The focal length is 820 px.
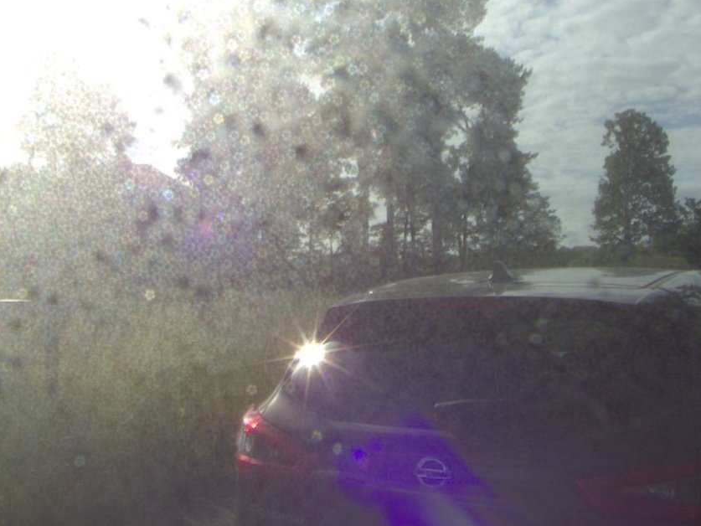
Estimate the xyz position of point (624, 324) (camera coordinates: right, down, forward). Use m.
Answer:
(0.79, 0.17, 2.48)

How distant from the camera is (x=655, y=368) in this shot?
2.42m

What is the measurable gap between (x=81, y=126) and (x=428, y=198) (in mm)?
29576

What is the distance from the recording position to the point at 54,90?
632cm

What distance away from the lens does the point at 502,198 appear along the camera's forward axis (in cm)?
4699

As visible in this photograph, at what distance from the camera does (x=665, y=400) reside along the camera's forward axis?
3.60 metres

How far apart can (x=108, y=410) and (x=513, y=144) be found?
46053 millimetres

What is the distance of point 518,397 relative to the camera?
3.94 metres

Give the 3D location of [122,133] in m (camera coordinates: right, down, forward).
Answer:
(-17.76, -9.67, 62.78)

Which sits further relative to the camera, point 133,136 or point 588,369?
point 133,136

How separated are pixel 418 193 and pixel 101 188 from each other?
2372 cm

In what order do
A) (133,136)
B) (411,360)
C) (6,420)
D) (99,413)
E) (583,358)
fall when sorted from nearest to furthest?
(583,358) → (411,360) → (6,420) → (99,413) → (133,136)

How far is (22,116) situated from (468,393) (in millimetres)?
69482

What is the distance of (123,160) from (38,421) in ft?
201

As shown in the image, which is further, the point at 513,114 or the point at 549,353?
the point at 513,114

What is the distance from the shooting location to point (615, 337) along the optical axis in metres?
2.74

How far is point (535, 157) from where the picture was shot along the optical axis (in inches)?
1882

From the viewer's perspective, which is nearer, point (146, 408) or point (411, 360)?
point (411, 360)

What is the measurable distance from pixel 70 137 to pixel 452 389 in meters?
66.9

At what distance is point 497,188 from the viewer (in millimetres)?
47199

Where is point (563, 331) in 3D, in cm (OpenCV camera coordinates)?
(62, 20, 252)

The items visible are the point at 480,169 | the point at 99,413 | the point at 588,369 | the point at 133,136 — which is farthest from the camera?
the point at 133,136

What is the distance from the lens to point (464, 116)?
1923 inches
